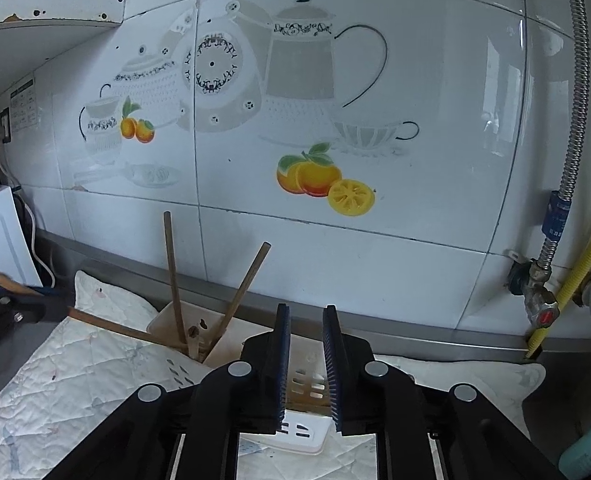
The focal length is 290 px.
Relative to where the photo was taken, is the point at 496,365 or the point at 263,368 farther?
the point at 496,365

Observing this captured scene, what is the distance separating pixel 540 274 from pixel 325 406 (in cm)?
24.6

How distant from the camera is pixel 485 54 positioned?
7.11 inches

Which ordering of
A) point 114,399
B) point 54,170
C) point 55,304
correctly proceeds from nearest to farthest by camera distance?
1. point 114,399
2. point 54,170
3. point 55,304

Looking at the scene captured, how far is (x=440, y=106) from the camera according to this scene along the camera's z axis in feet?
0.714

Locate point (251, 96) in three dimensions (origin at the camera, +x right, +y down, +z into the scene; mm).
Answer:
(-44, -140, 262)

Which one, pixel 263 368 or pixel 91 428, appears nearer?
pixel 263 368

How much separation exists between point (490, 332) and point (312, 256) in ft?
0.820

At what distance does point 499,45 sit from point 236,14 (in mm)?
253

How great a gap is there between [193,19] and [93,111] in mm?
206

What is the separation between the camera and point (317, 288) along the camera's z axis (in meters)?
0.341

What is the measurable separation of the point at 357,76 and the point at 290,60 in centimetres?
6.4

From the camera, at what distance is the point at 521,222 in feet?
0.771

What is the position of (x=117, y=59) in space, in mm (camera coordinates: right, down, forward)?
(-232, -233, 275)

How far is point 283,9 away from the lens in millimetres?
214

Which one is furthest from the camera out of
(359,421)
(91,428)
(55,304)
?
(55,304)

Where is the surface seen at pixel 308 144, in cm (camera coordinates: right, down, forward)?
(1.2, -9.1, 26.9)

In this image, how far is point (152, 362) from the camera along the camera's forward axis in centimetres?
37.3

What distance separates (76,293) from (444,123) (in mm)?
645

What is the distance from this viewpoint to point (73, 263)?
0.465 metres

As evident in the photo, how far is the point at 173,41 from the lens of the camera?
0.824 feet

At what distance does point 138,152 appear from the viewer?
32.7 centimetres

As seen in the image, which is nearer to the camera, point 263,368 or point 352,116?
point 263,368
